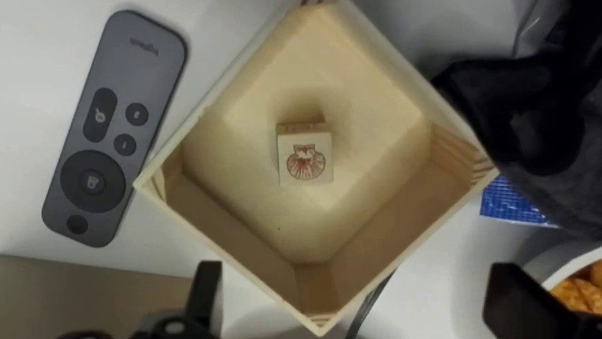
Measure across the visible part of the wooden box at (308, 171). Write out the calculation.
True size ≈ 13.1 cm
Opposite edges: (221, 255), (415, 68)
Apparent size = √((415 - 221)² + (255 - 68)²) = 269 px
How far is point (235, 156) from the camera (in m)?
0.300
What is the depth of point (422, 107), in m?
0.279
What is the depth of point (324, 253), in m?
0.324
